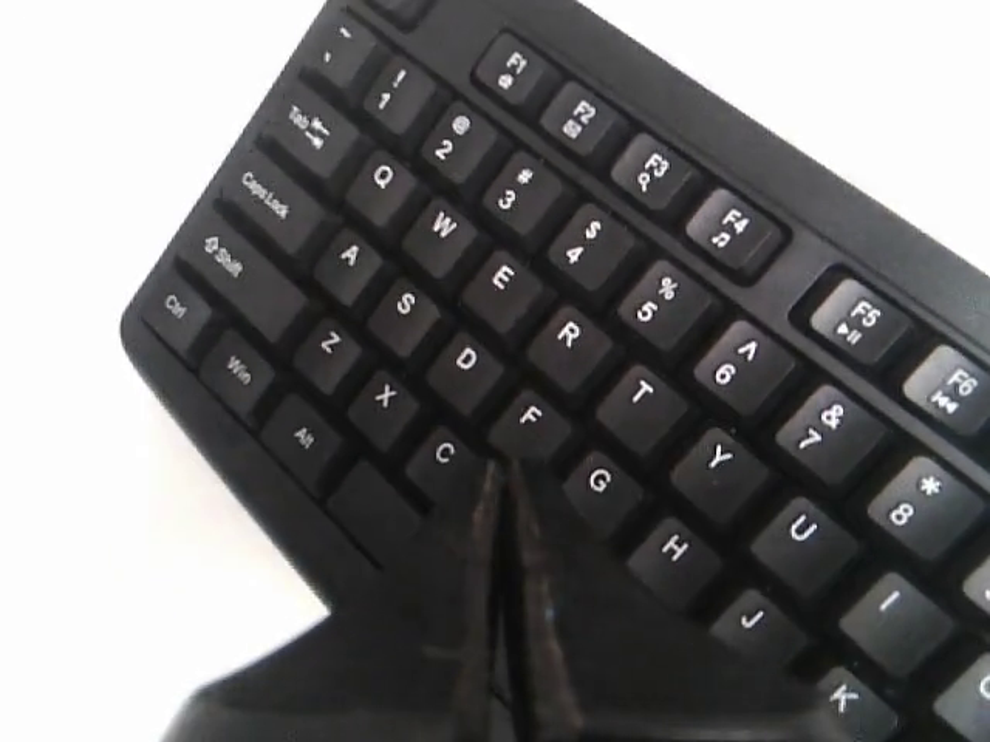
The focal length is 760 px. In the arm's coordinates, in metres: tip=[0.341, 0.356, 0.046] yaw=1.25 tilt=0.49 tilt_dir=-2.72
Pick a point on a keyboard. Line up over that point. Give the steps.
Keyboard: at (480, 238)
Going straight down, the gripper lands at: (563, 503)
Gap right in the image ~ -0.021 m
Gap up in the image ~ 0.055 m
Image right, in the arm's axes = (cos(yaw), sin(yaw)) = (cos(1.25), sin(1.25)) = (0.315, 0.949)
Image up, in the arm's axes = (-sin(yaw), cos(yaw)) = (-0.949, 0.315)
Move = gap right * image right + gap up * image up = -0.021 * (0.315, 0.949) + 0.055 * (-0.949, 0.315) = (-0.059, -0.003) m
New position = tip + move = (0.341, 0.356) + (-0.059, -0.003) = (0.282, 0.353) m
Distance to move = sqrt((-0.059)**2 + (-0.003)**2) = 0.059 m
Lined up before moving (within 0.02 m)? 0.059 >= 0.02, so no
